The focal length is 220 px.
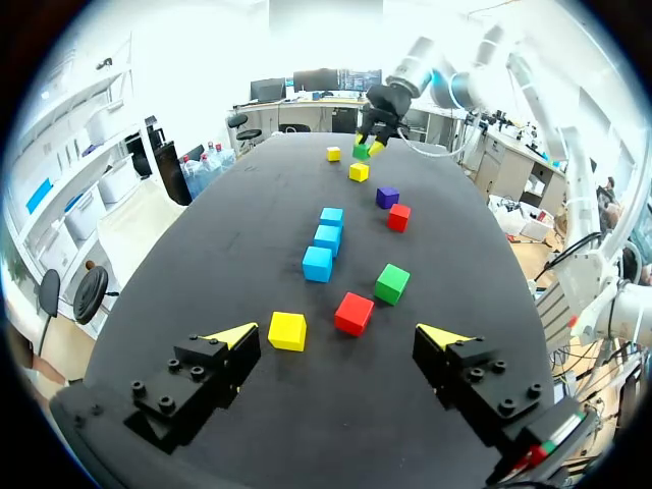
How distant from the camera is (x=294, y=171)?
494 mm

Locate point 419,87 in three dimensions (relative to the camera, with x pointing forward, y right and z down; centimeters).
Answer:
(35.4, 18.8, -36.6)

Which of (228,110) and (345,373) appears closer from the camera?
(345,373)

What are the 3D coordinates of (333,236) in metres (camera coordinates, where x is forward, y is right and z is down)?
(0.280, -0.003, -0.016)

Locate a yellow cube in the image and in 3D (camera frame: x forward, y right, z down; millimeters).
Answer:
(287, 330), at (188, -45, 77)

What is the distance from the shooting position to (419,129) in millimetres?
2296

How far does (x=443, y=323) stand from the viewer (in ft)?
0.721

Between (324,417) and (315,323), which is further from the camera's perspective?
(315,323)

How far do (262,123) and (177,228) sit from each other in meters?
3.181

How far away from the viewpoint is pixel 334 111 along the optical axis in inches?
87.43

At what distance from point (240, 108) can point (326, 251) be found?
9.796ft

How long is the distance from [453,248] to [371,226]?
0.142 meters

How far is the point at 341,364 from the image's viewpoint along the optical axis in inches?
7.58

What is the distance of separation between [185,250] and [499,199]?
2229mm

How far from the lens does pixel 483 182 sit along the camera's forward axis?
5.561 ft

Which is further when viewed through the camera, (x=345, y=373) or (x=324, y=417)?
(x=345, y=373)

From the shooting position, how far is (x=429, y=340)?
87 mm

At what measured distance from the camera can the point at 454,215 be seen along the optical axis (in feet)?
1.230
